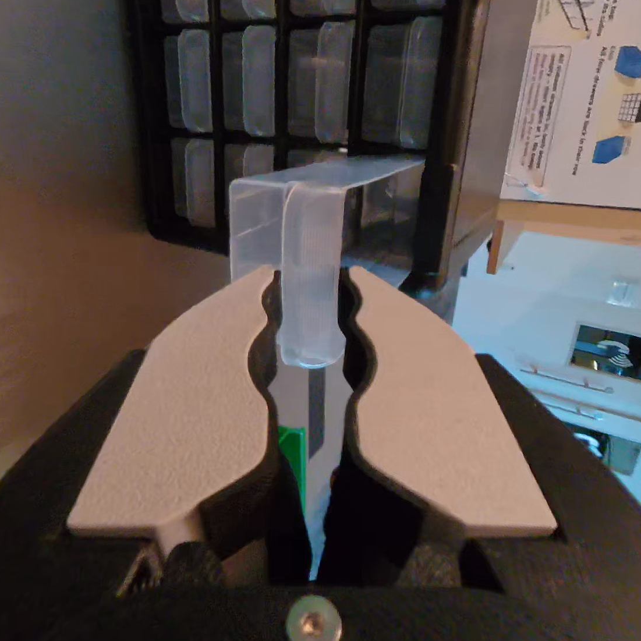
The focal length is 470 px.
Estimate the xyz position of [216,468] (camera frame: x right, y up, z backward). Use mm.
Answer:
(-16, -22, -72)

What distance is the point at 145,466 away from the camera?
0.236 feet

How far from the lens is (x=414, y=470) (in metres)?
0.072

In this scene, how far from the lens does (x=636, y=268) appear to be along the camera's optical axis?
4.162 meters

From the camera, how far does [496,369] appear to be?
0.092 metres

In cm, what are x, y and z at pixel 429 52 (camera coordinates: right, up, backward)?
(5.0, 12.1, -20.7)

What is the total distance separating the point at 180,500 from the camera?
67 millimetres

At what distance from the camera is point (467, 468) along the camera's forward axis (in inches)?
2.88

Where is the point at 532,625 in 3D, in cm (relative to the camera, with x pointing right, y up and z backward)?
(2.3, -3.2, -5.2)

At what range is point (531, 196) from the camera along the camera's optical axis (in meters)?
0.480

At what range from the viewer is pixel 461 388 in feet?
0.286

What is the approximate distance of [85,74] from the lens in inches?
10.60
